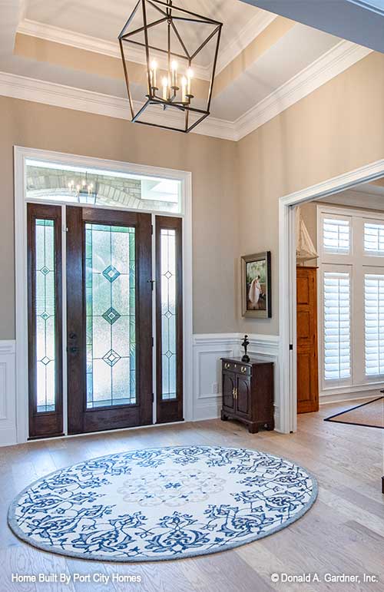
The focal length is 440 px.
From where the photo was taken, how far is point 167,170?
17.3ft

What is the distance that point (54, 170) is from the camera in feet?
15.7

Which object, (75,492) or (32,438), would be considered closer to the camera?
(75,492)

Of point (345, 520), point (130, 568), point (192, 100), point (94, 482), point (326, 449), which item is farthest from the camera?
point (192, 100)

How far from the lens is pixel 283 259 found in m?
4.89

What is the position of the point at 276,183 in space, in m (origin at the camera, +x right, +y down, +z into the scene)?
(0.95, -1.28, 4.99)

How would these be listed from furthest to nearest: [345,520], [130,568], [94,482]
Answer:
1. [94,482]
2. [345,520]
3. [130,568]

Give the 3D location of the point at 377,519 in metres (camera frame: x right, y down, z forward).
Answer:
(1.18, 1.43, 2.81)

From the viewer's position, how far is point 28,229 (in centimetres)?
458

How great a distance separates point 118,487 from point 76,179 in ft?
10.6

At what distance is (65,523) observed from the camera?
2.80m

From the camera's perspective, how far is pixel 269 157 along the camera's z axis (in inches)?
201

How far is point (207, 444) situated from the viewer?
4.41 metres

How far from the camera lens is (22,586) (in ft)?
7.22

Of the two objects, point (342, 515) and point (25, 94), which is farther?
point (25, 94)

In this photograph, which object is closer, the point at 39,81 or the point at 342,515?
the point at 342,515

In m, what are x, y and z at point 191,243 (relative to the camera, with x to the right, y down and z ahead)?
(0.00, -0.64, 5.41)

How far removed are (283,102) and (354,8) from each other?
10.6 feet

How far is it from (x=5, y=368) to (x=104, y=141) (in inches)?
105

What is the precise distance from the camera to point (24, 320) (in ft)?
14.9

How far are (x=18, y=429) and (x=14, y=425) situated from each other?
57 millimetres

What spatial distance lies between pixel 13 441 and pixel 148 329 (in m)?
1.83

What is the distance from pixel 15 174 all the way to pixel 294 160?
2919 mm
